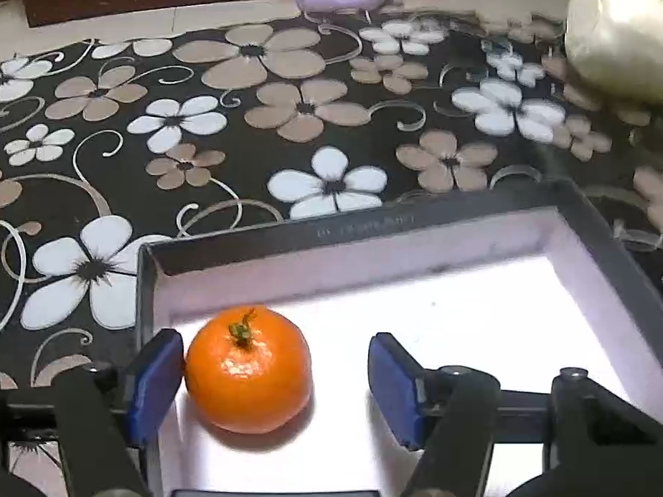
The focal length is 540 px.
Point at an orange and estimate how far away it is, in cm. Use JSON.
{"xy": [247, 363], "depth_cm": 15.3}
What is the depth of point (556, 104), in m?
0.330
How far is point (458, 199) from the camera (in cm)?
20.2
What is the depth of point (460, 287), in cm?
21.6
